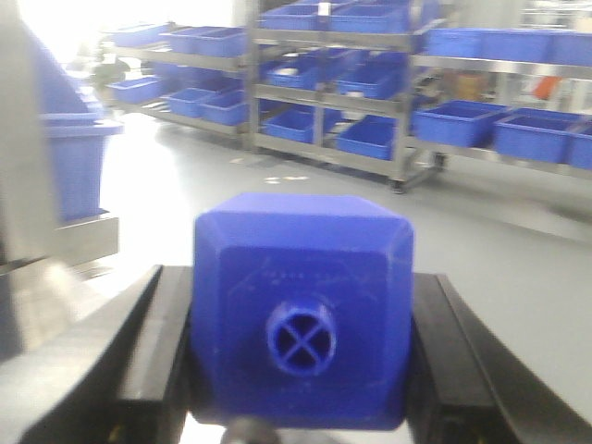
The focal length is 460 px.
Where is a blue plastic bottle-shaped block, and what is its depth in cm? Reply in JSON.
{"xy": [301, 310], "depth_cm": 8.6}
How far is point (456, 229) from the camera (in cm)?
250.2
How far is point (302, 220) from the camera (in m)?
0.10
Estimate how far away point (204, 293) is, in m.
0.09
